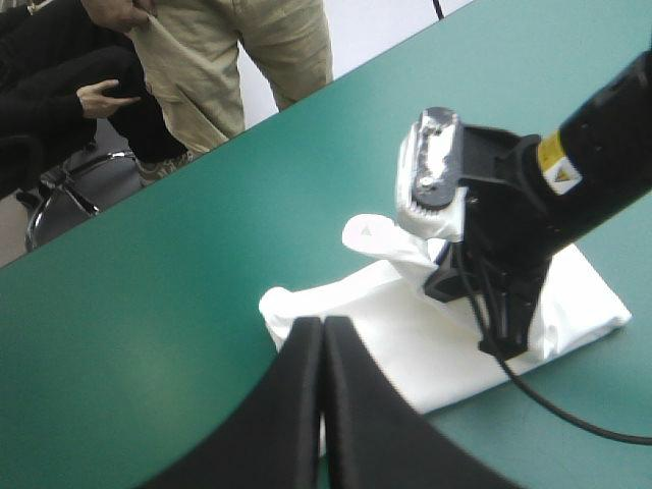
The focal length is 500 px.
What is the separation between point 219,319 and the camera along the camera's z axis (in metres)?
0.546

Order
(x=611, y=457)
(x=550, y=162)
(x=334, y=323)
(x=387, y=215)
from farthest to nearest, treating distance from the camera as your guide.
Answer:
(x=387, y=215) > (x=611, y=457) > (x=550, y=162) > (x=334, y=323)

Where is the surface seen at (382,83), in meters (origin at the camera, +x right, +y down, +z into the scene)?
(0.080, -0.180, 0.663)

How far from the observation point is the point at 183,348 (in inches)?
21.20

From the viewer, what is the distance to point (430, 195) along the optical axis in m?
0.291

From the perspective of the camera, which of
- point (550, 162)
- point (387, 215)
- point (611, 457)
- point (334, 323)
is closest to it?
point (334, 323)

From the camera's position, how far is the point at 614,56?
1.932 ft

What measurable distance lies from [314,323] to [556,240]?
0.239 m

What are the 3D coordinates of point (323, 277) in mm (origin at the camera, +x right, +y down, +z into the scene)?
(2, 63, 539)

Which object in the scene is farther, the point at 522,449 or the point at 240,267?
the point at 240,267

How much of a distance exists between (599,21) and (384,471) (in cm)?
70.5

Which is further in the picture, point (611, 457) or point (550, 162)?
point (611, 457)

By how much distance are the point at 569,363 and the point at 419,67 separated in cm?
40.1

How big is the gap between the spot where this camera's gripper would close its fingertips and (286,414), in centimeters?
4.4

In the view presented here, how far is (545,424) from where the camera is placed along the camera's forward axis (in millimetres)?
419

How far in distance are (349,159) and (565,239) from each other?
1.117 feet

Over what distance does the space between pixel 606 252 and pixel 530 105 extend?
0.197 meters

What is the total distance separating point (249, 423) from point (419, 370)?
418mm

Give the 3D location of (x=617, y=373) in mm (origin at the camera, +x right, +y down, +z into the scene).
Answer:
(247, 129, 424)

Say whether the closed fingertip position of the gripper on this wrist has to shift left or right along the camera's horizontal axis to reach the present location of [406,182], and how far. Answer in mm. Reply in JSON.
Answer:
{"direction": "right", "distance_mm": 49}

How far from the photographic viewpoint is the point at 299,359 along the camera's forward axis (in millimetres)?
94

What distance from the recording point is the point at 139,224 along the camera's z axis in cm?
64.6

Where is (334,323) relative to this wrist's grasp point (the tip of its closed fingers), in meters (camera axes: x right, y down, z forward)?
(0.001, -0.008, -0.008)

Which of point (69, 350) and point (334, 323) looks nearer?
point (334, 323)

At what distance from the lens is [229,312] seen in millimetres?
547

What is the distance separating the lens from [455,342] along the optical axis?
1.538 feet

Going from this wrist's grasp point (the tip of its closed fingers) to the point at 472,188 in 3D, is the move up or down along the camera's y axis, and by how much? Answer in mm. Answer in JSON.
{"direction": "up", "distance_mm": 50}
